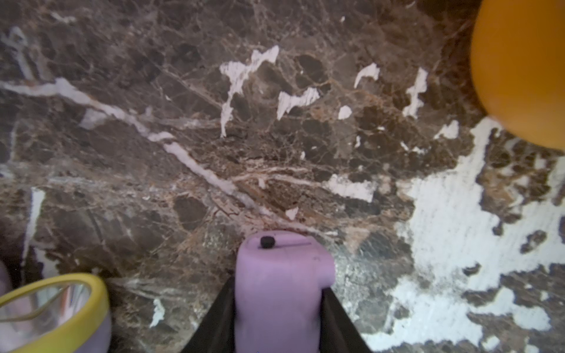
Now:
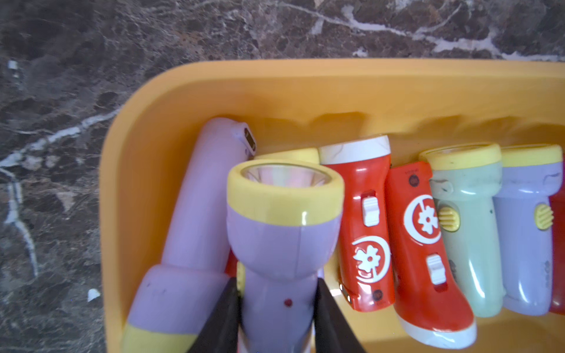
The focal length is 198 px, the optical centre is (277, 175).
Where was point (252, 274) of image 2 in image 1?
moved
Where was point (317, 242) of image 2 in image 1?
moved
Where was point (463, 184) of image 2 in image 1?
out of view
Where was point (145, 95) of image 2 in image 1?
out of view
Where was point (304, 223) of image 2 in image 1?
moved
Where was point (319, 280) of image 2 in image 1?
moved
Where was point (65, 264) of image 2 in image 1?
out of view
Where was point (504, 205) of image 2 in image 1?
out of view
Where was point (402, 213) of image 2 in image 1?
out of view
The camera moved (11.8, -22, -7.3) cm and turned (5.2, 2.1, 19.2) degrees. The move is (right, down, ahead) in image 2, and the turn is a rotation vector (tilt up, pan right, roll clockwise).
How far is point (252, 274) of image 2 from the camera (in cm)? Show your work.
Match in image 1: it moved, so can't triangulate
Depth ≈ 7.2 cm
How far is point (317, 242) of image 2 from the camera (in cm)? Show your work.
Match in image 1: it moved, so can't triangulate
Depth ≈ 6.6 cm
